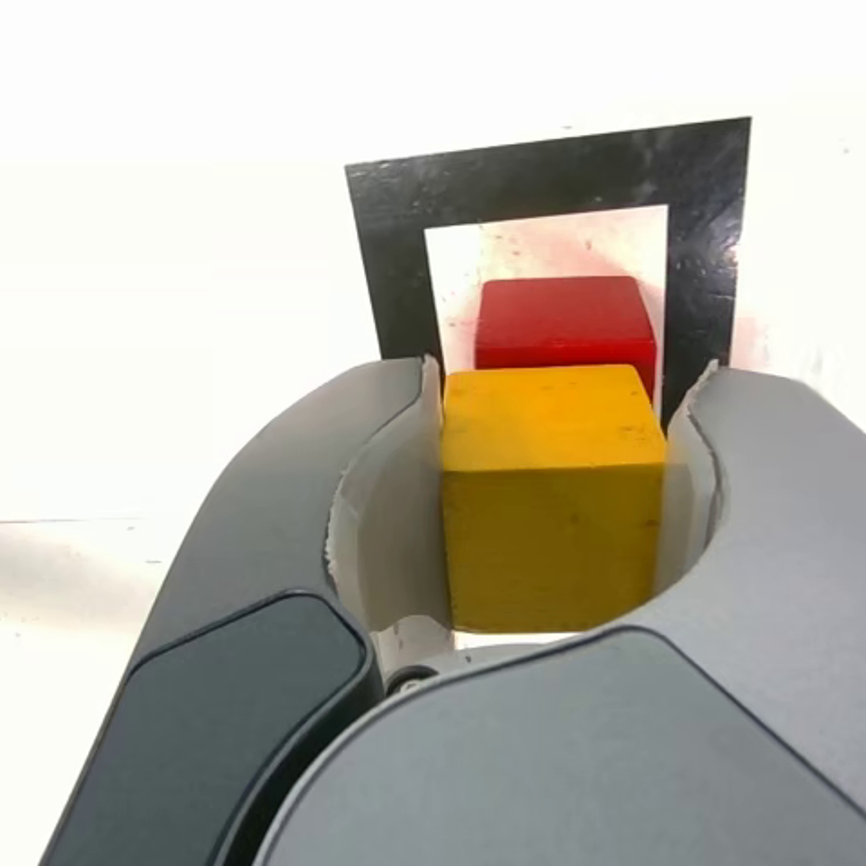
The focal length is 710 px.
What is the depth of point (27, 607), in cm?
28.5
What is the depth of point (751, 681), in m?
0.06
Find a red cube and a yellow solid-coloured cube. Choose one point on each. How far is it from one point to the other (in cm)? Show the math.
Red cube: at (558, 320), depth ≈ 16.6 cm
Yellow solid-coloured cube: at (518, 572), depth ≈ 12.4 cm
Difference in the image plane ≈ 5.3 cm
Depth difference = 16.6 - 12.4 = 4.2 cm
Straight-line distance = √(difference in the image plane² + depth difference²) = √(5.3² + 4.2²) = 6.8 cm
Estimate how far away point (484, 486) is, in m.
0.12
